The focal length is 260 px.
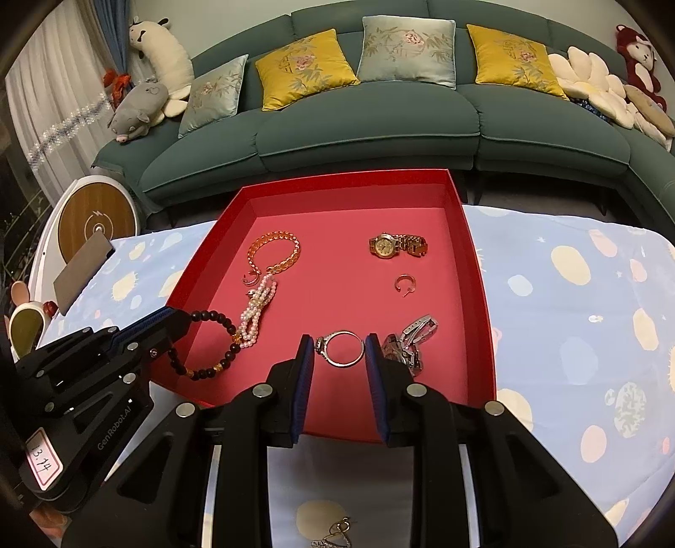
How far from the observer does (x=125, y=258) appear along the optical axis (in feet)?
1.19

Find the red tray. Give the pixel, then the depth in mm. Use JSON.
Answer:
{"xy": [464, 274], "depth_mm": 182}

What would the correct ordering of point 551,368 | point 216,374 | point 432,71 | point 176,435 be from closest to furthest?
point 176,435, point 551,368, point 216,374, point 432,71

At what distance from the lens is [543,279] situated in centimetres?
17.9

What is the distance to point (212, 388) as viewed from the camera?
0.18m

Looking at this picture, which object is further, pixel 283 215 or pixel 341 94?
pixel 341 94

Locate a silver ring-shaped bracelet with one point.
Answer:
[342,349]

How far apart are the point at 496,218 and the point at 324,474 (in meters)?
0.28

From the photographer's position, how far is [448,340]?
0.17 meters

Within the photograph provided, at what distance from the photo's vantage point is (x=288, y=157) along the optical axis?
753 millimetres

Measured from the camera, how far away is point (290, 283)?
239mm

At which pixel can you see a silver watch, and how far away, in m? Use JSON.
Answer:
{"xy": [407, 344], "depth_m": 0.165}

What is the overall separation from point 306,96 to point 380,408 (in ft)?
3.66

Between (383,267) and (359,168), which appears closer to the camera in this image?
(383,267)

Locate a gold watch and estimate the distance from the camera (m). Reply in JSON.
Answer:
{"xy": [397, 245], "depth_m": 0.228}

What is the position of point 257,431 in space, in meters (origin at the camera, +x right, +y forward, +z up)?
(-0.022, 0.058, -0.043)

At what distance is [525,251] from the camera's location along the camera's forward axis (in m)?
0.20

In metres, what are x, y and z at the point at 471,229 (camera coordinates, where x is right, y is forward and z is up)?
(0.134, 0.234, 0.044)

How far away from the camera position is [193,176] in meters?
0.84

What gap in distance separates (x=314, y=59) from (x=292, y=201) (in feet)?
3.22

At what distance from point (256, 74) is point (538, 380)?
4.765 feet
